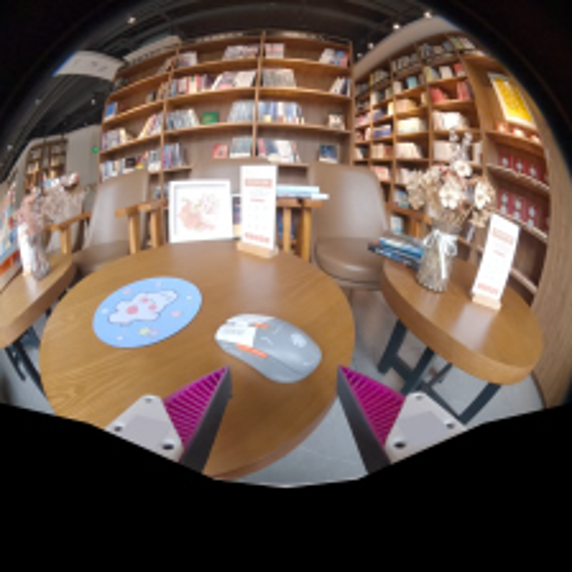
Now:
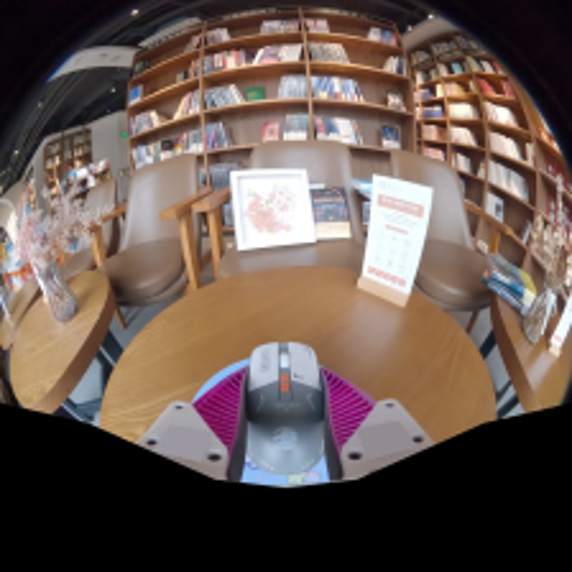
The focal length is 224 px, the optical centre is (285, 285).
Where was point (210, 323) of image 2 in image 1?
[131, 268]
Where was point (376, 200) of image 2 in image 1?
[244, 183]
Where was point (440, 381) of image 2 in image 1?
[279, 295]
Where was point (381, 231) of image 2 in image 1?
[248, 204]
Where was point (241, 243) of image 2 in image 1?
[172, 238]
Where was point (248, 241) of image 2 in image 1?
[178, 236]
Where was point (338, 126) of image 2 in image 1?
[278, 147]
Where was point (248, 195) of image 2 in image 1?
[182, 200]
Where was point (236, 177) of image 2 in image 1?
[173, 186]
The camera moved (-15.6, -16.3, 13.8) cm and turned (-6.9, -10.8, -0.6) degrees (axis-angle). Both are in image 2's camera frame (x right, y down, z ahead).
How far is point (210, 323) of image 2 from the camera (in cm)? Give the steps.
In image 1: (131, 268)
Lens distortion: too large to triangulate
Estimated depth ≈ 35.4 cm
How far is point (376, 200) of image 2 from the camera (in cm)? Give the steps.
In image 1: (244, 183)
Lens distortion: too large to triangulate
Estimated depth ≈ 33.2 cm
